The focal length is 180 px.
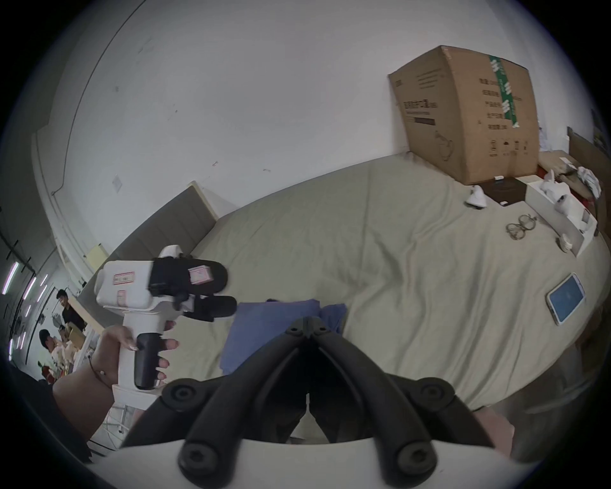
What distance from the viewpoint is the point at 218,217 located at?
1.391m

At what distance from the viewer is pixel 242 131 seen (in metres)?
0.969

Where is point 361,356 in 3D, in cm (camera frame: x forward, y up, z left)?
(6.6, -4.8, -2.4)

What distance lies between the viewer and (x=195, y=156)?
1.079 meters

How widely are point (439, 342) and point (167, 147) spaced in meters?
1.803

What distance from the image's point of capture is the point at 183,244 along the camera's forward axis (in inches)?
39.61

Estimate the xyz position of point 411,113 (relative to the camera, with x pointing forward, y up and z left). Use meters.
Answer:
(0.656, 0.672, -0.545)

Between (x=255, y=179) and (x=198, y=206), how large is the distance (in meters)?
0.492

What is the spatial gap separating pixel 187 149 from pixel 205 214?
53.8 cm

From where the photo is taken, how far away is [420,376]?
18.0 cm

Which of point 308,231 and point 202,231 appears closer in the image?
point 308,231

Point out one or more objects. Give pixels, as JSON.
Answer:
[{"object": "phone", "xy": [566, 297]}, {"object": "shirt", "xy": [264, 324]}]

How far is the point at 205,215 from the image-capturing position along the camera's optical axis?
1.247m

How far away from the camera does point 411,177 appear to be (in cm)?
63.0

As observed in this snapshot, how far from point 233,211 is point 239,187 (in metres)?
0.202

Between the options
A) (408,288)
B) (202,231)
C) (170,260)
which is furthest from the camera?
(202,231)

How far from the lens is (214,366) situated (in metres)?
0.317
